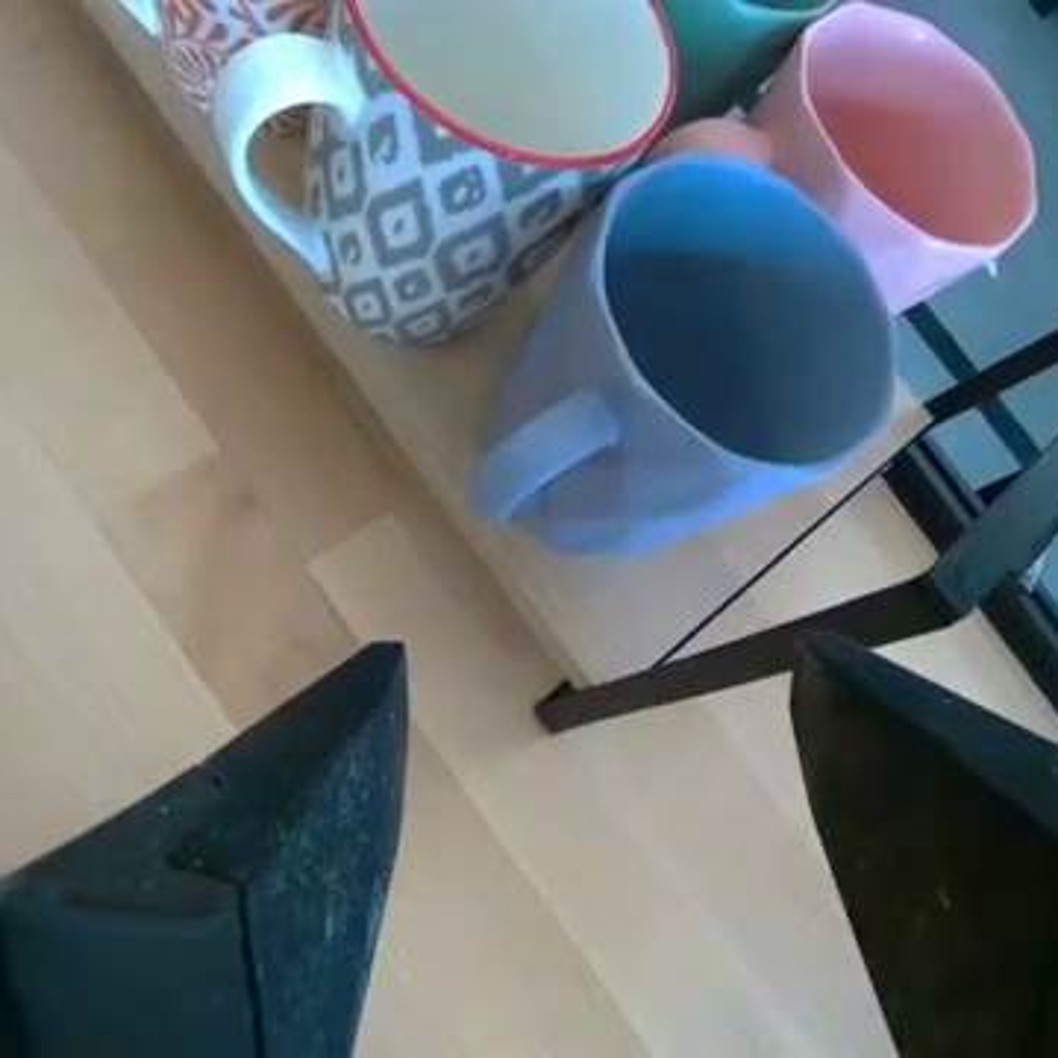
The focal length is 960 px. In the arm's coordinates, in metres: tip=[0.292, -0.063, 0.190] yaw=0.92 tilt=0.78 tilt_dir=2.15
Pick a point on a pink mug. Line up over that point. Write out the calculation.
Pink mug: at (886, 119)
Going straight down, the gripper lands at: (335, 826)
Offset right in the image: about 0.147 m
Offset up in the image: about 0.216 m
Image right, in the arm's axes = (cos(yaw), sin(yaw)) = (cos(0.92), sin(0.92)) = (0.606, 0.796)
Image up, in the arm's axes = (-sin(yaw), cos(yaw)) = (-0.796, 0.606)
Move = offset right * image right + offset up * image up = 0.147 * (0.606, 0.796) + 0.216 * (-0.796, 0.606) = (-0.083, 0.248) m
Goal = tip + move = (0.292, -0.063) + (-0.083, 0.248) = (0.209, 0.185) m
Distance to move = sqrt((-0.083)^2 + 0.248^2) = 0.262 m
Lined up to begin with (within 0.02 m)? 0.262 >= 0.02, so no
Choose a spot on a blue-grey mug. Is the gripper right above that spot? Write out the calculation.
Blue-grey mug: at (697, 386)
Going straight down, the gripper lands at: (335, 826)
Offset right in the image: about 0.088 m
Offset up in the image: about 0.124 m
Image right, in the arm's axes = (cos(yaw), sin(yaw)) = (cos(0.92), sin(0.92)) = (0.606, 0.796)
Image up, in the arm's axes = (-sin(yaw), cos(yaw)) = (-0.796, 0.606)
Move = offset right * image right + offset up * image up = 0.088 * (0.606, 0.796) + 0.124 * (-0.796, 0.606) = (-0.045, 0.145) m
Goal = tip + move = (0.292, -0.063) + (-0.045, 0.145) = (0.247, 0.082) m
Distance to move = sqrt((-0.045)^2 + 0.145^2) = 0.152 m
Lined up (within 0.02 m)? 0.152 >= 0.02, so no
